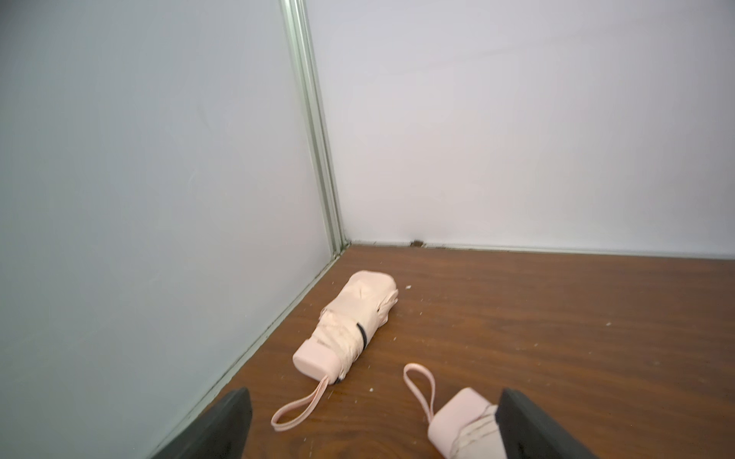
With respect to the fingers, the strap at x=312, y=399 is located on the left.
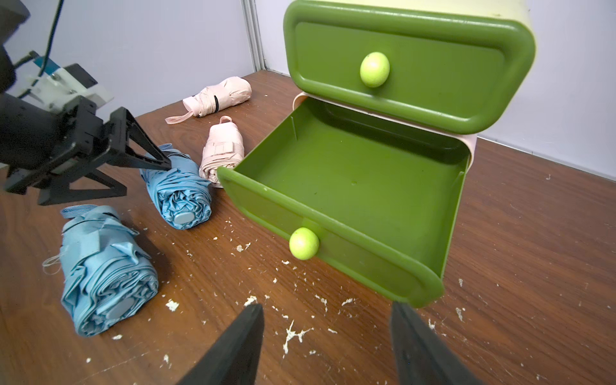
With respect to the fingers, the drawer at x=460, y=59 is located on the right.
